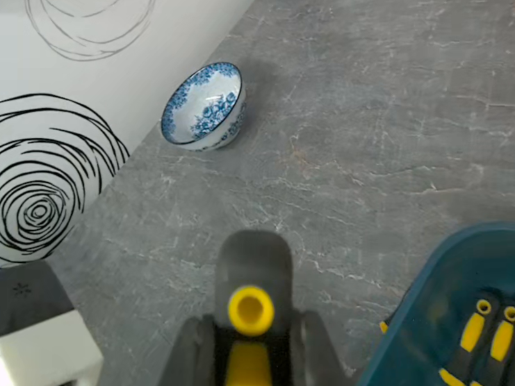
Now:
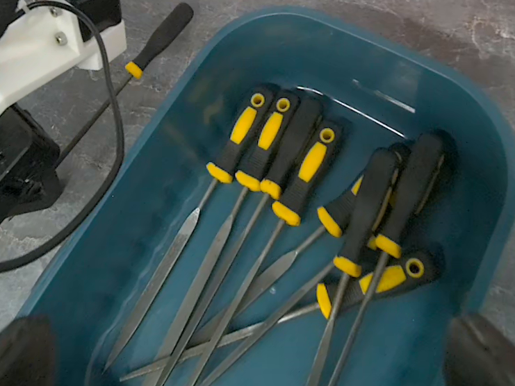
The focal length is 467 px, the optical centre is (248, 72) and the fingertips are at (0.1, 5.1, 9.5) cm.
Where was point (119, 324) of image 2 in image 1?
out of view
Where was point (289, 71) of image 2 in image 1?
[512, 276]
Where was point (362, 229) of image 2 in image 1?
out of view
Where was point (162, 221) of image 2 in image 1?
out of view
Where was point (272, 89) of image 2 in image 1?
[496, 295]
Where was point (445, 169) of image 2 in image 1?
out of view
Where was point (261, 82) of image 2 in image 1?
[483, 286]
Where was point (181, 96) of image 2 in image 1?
[411, 308]
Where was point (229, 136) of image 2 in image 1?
[459, 342]
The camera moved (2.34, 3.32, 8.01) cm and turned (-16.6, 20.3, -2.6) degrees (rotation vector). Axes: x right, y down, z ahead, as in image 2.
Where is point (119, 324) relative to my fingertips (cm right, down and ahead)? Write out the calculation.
In image 1: out of view, so can't triangulate
Depth ≈ 26.0 cm
Right of the camera ≈ -7.2 cm
Down from the camera ≈ 13.1 cm
Offset = (right, down, depth) − fingertips = (-7.2, 13.1, 26.0) − (0.1, 5.1, 9.5) = (-7.3, 8.0, 16.5) cm
Between the fingers? no
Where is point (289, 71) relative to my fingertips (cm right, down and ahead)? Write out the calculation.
In image 1: (512, 276)
Lens distortion: small, but non-square pixels can throw off triangulation
Depth ≈ 29.2 cm
Right of the camera = (x − centre x) × depth / focal length = (289 − 248) × 29.2 / 467 = 2.6 cm
Down from the camera = (y − centre y) × depth / focal length = (71 − 72) × 29.2 / 467 = -0.1 cm
Offset = (right, down, depth) − fingertips = (2.6, -0.1, 29.2) − (0.1, 5.1, 9.5) = (2.5, -5.2, 19.7) cm
Between the fingers? no
